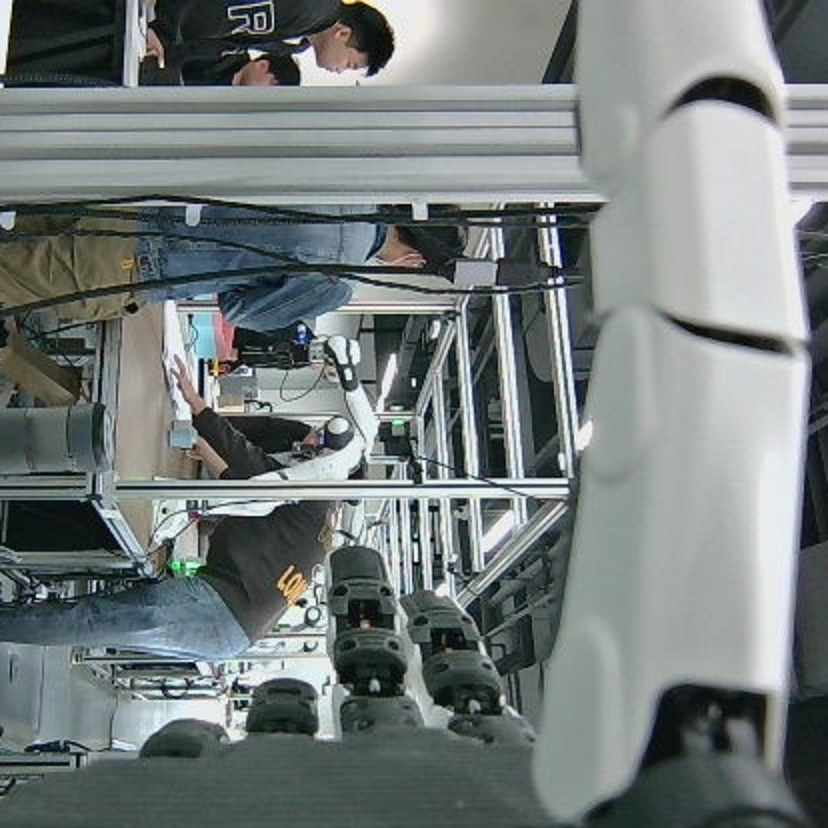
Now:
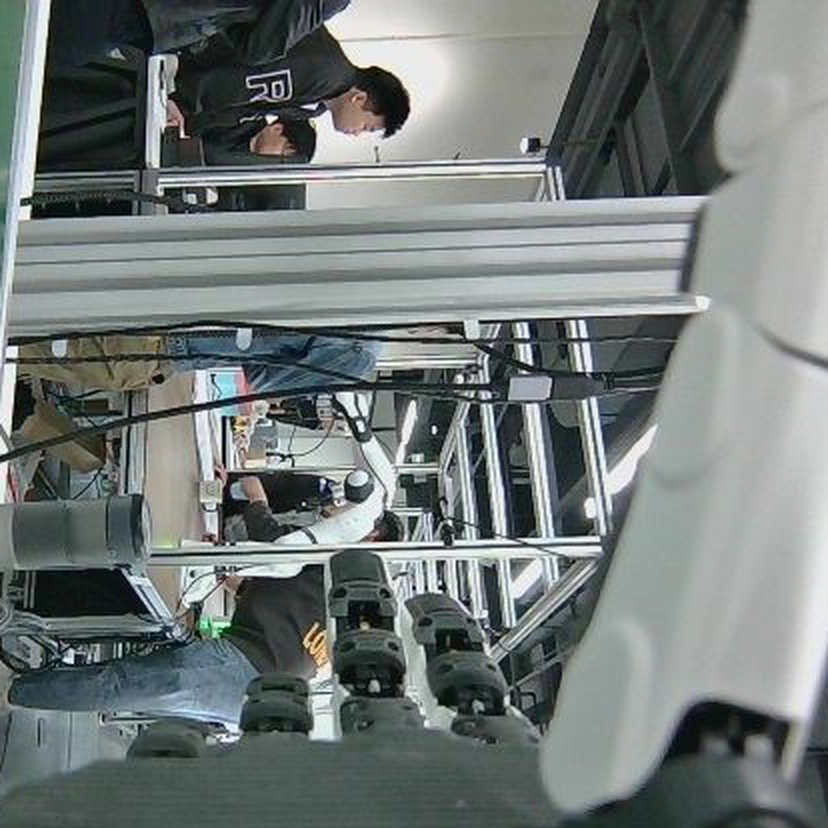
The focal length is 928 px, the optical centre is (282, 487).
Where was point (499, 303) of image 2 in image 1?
[448, 185]
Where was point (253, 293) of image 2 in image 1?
[201, 166]
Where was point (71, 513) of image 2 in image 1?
[31, 419]
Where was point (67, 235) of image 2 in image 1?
[13, 104]
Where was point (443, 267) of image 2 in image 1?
[392, 146]
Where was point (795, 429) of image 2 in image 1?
moved
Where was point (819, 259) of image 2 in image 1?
moved
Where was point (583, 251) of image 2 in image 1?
[531, 133]
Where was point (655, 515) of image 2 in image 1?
on the gripper
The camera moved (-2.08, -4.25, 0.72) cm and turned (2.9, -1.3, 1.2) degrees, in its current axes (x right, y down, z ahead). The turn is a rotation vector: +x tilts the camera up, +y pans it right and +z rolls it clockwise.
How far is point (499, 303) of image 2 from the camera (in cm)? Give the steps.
Same point in image 1: (448, 185)
Lens distortion: small
With the camera's turn undone = (448, 185) rotated by (-2.9, 1.3, -1.2) degrees = (461, 231)
Disparity in y = 231 - 303 = -72 px
Pixels from centre = 231 - 487 = -256 px
Depth = (focal length * move down - pixels from centre * move ahead) / disparity = (928 * (-4.25) - (-256) * 0.72) / (-72) = (-3944 - (-184.32)) / (-72) = -3759.68 / (-72) = 52.2 cm
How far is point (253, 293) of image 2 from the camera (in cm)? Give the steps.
Same point in image 1: (201, 166)
Lens distortion: small
With the camera's turn undone = (201, 166) rotated by (-2.9, 1.3, -1.2) degrees = (217, 220)
Disparity in y = 220 - 293 = -73 px
Pixels from centre = 220 - 487 = -267 px
Depth = (focal length * move down - pixels from centre * move ahead) / disparity = (928 * (-4.25) - (-267) * 0.72) / (-73) = (-3944 - (-192.24)) / (-73) = -3751.76 / (-73) = 51.4 cm
